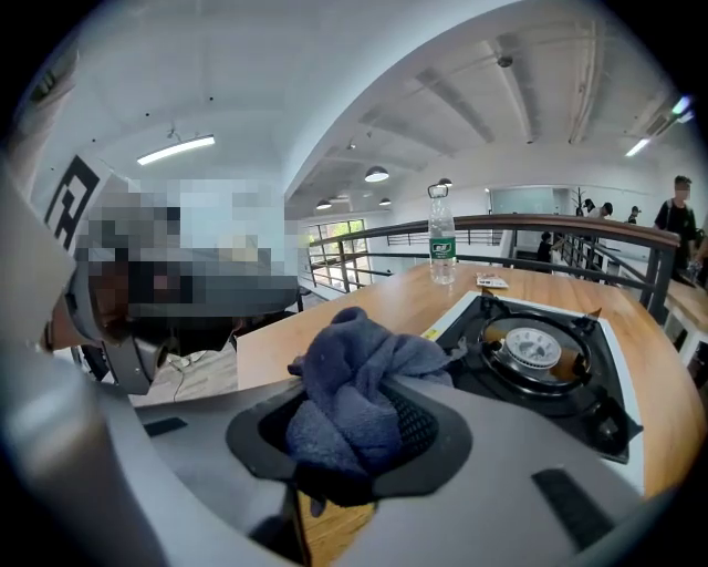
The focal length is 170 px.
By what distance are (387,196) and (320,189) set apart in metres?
2.774

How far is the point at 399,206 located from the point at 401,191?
2.013 ft

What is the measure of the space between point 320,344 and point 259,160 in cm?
406.4

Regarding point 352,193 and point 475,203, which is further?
point 352,193

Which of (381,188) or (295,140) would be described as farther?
(381,188)

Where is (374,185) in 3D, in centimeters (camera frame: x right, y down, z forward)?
(74.3, -382.1, 550.7)

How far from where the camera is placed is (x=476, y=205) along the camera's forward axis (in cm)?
416.3

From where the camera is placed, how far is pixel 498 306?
0.198 metres

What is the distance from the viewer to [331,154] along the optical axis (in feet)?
11.295

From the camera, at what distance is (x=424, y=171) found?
15.812 ft

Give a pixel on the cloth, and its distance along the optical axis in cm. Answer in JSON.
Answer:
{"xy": [354, 382], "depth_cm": 8.3}

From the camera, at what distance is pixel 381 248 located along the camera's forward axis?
7.251 meters

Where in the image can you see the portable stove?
(542,356)

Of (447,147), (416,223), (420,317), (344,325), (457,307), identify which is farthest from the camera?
(447,147)

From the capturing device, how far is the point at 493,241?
13.366 ft

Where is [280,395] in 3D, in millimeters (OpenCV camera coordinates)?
(-36, 52, 70)

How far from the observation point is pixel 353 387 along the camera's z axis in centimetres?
8.1

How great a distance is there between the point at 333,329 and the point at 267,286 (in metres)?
0.047

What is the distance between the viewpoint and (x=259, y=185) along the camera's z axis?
277.3 centimetres
